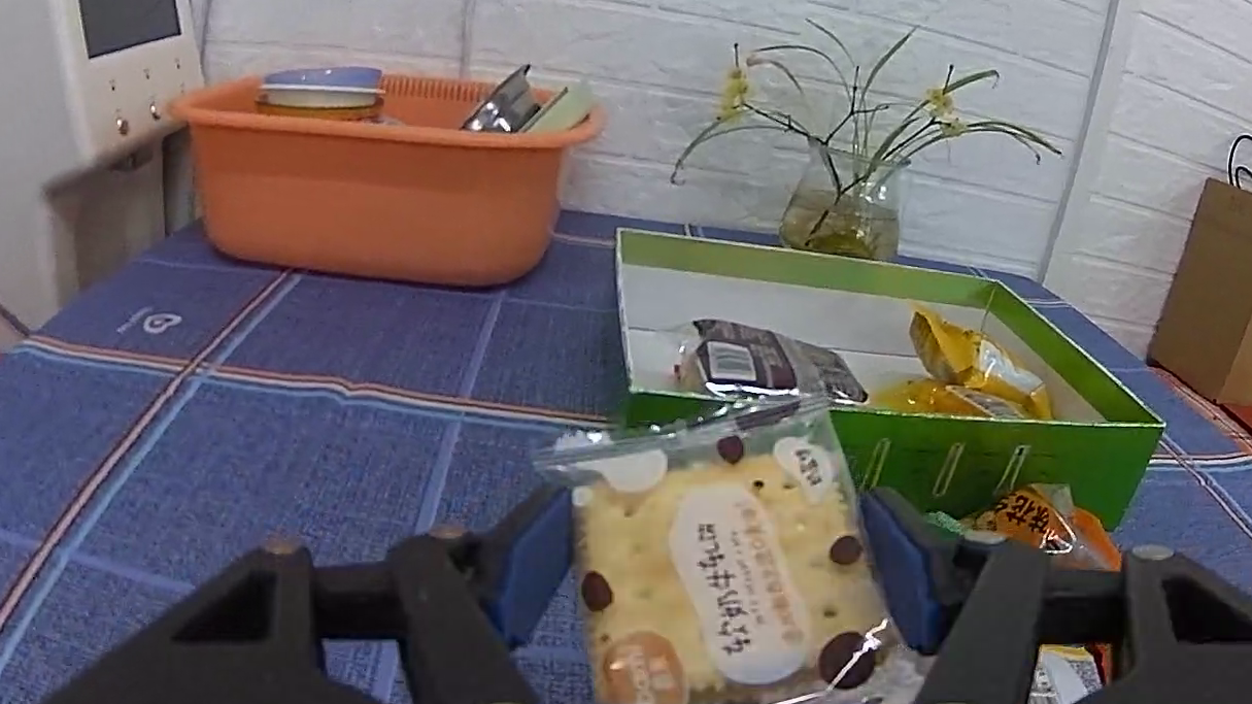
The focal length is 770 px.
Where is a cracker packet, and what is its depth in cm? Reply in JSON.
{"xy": [722, 557], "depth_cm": 13.9}
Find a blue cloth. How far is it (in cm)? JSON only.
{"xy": [202, 408], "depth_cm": 32.5}
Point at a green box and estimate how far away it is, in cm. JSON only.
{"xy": [952, 464], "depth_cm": 33.9}
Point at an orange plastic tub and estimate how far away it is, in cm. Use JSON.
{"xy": [431, 203], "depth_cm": 47.6}
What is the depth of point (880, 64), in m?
0.736
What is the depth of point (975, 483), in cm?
34.7
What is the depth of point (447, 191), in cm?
47.3
